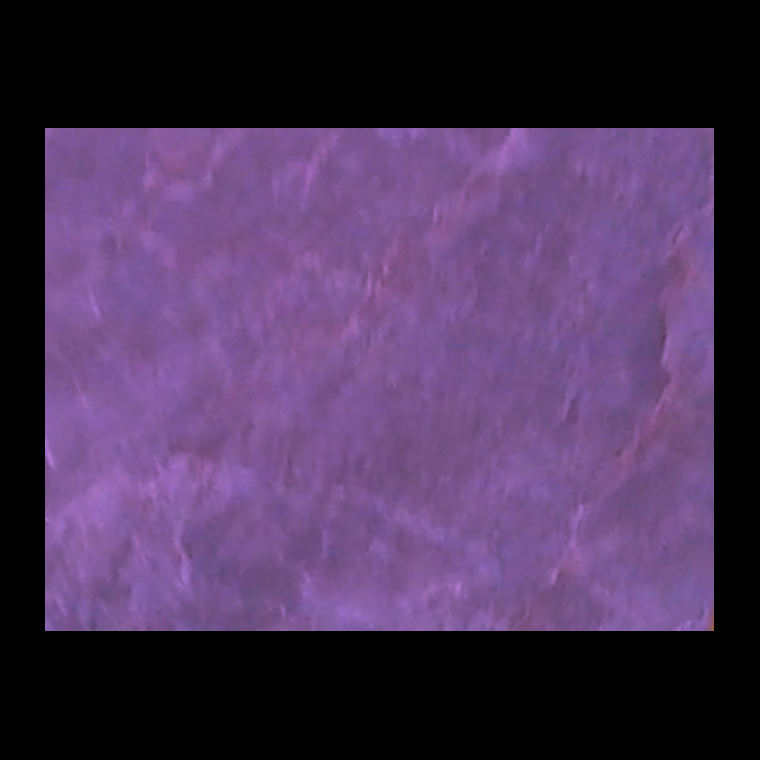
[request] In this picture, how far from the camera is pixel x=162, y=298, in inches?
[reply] 9 in
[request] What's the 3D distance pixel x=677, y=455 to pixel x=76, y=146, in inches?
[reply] 6 in
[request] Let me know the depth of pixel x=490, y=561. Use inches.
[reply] 7 in
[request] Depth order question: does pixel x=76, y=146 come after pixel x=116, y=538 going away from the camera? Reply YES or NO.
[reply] YES
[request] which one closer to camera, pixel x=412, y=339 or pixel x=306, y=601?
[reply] pixel x=306, y=601
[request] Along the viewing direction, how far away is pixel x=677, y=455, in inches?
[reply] 8 in
